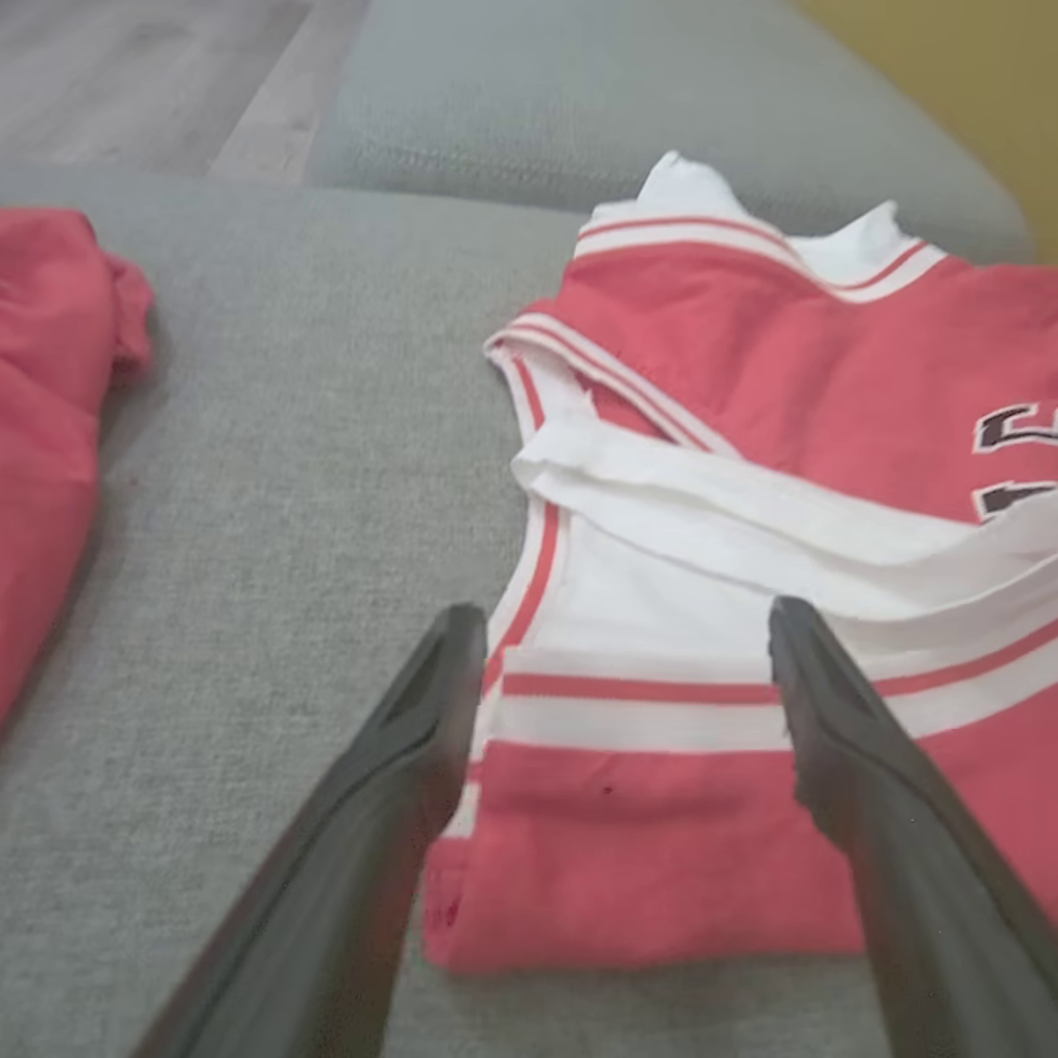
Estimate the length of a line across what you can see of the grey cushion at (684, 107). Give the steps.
Physical span ≈ 49.7 cm
Edge pixels: (345, 69), (948, 137)
Apparent span = √((948 − 345)² + (137 − 69)²) = 607 px
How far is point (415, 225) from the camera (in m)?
0.287
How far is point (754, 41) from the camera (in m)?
0.654
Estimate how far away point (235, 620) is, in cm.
14.7
